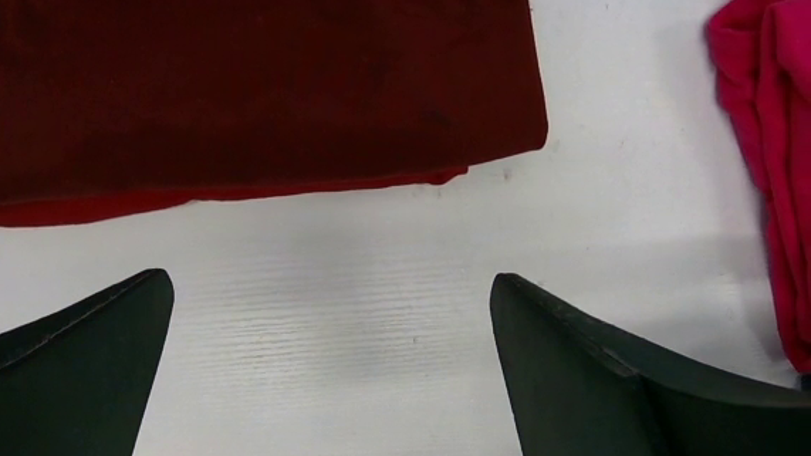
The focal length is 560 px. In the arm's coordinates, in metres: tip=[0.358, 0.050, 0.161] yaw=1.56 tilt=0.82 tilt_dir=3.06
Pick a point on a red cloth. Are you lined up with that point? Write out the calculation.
Red cloth: at (759, 33)
Spot straight below the gripper: (320, 234)
Offset right in the image ≈ 0.214 m
Offset up in the image ≈ 0.102 m
Image right, in the arm's axes = (cos(yaw), sin(yaw)) = (cos(1.56), sin(1.56)) = (0.011, 1.000)
Image up, in the arm's axes = (-sin(yaw), cos(yaw)) = (-1.000, 0.011)
Move = offset right · image right + offset up · image up = 0.214 · (0.011, 1.000) + 0.102 · (-1.000, 0.011) = (-0.100, 0.215) m
Target = tip + move = (0.358, 0.050) + (-0.100, 0.215) = (0.258, 0.265) m
Distance to move = √((-0.100)² + 0.215²) = 0.237 m
Lined up (within 0.02 m)? 0.237 ≥ 0.02, so no
